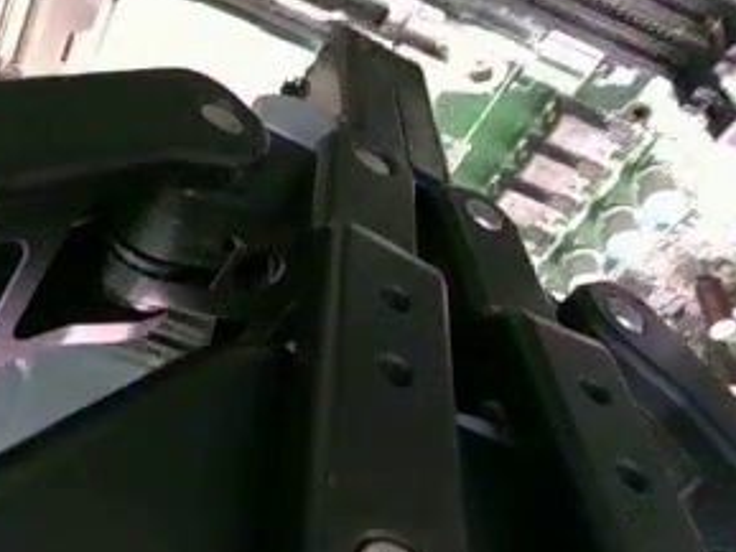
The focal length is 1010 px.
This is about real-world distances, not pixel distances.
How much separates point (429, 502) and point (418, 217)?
0.058m

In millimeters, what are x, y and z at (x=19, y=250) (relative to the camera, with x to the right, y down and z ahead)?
(-34, -2, 97)

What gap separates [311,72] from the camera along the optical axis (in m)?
0.156

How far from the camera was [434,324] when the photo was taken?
96 mm

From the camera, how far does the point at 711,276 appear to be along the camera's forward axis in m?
0.227

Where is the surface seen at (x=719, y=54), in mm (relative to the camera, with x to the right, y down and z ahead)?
(60, -38, 175)

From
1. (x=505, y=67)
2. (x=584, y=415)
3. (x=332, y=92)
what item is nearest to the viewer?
(x=584, y=415)

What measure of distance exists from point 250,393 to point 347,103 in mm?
64

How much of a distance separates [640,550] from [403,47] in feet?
0.392

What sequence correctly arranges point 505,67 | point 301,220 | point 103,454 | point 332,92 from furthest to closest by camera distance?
point 505,67 → point 332,92 → point 301,220 → point 103,454

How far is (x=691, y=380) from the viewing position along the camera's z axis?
12.3 cm

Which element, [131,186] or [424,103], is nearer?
[131,186]

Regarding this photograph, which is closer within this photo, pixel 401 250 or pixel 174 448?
pixel 174 448

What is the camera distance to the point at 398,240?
111 millimetres

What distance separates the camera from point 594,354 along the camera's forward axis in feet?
0.347

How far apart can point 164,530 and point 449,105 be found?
139 mm

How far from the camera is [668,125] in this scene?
199mm

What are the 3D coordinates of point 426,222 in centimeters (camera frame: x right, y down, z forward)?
(0.7, -0.7, 12.7)

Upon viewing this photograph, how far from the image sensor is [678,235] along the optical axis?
21.9 centimetres

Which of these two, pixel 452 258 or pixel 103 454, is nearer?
pixel 103 454

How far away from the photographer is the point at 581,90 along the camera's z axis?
0.194 meters

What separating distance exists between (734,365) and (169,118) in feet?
0.562

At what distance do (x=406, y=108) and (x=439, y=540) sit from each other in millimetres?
86
